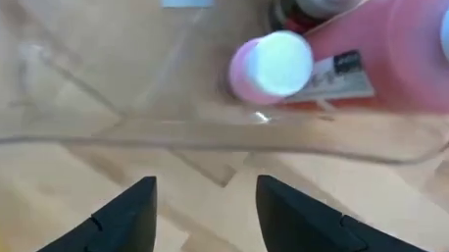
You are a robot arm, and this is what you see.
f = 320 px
alignment move for the pink bottle at (411, 57)? (Unit: cm) Roughly is fine. 6 to the right, then 4 up
Work out how far the pink bottle at (411, 57) is from the camera's viewpoint. (Unit: cm) Roughly is fine. Digits only. 10
